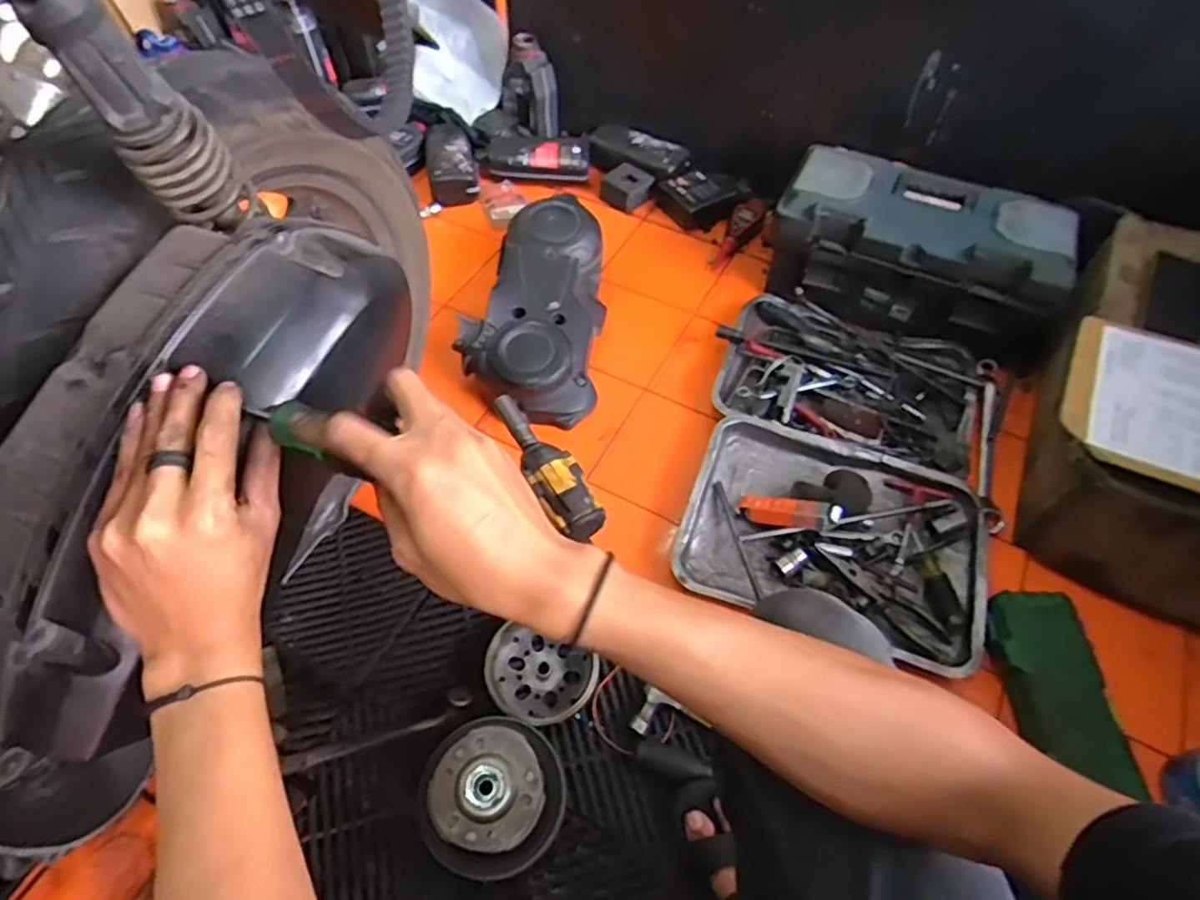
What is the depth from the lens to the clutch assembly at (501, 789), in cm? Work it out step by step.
Opposite edges: (491, 716), (491, 882)
Physical span parallel to the image plane ≈ 17.9 cm
Span in pixels = 882 - 716 = 166 px
Focal length ≈ 670 px
Depth = focal length × physical span / span in pixels = 670 × 17.9 / 166 = 72.2 cm
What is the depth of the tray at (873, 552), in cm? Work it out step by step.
Opposite edges: (688, 496), (987, 600)
Physical span parallel to the image plane ≈ 43.4 cm
Span in pixels = √((987 - 688)² + (600 - 496)²) = 317 px
Depth = focal length × physical span / span in pixels = 670 × 43.4 / 317 = 91.7 cm
